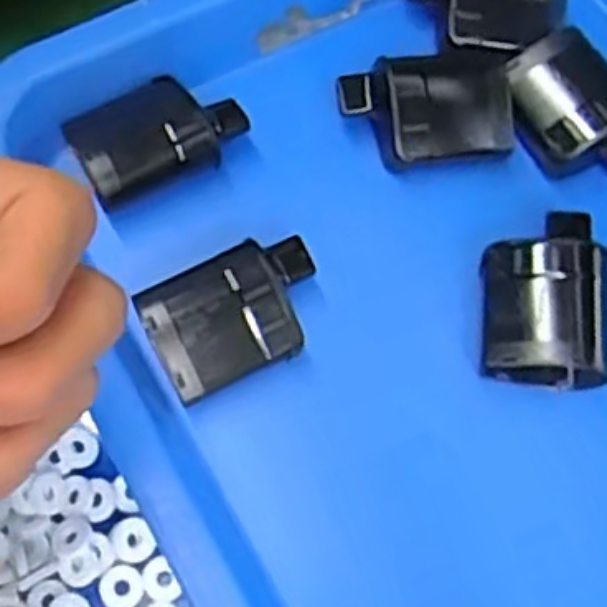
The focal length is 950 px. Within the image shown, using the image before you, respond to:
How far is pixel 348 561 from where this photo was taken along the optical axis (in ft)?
0.976

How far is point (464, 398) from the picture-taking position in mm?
315

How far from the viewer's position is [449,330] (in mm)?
316

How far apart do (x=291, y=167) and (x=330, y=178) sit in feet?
0.047

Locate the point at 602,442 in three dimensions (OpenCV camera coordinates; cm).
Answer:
(9.7, 4.5, 31.6)

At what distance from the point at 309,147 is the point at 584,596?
0.556ft

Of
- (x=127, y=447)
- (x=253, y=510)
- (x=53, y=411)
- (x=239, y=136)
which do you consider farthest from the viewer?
(x=239, y=136)

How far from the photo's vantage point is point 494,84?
325 millimetres

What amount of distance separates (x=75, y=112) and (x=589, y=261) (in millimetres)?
171

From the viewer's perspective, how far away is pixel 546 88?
327mm

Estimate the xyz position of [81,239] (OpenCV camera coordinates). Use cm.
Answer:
(-4.3, -1.2, 18.1)

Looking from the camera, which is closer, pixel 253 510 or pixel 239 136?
pixel 253 510

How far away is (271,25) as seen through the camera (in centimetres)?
33.4

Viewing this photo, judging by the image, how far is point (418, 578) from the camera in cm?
30.1

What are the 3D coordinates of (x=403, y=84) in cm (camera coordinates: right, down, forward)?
(3.3, -7.2, 31.5)

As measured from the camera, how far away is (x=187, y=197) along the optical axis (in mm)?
318

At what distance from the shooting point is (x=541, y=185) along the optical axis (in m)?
0.327

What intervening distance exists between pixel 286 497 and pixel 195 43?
15.5 centimetres

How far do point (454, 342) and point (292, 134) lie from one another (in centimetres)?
9.1

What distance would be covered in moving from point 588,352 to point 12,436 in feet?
0.555

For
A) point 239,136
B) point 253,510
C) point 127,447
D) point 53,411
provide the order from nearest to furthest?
point 53,411, point 127,447, point 253,510, point 239,136

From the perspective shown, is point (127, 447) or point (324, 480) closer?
point (127, 447)
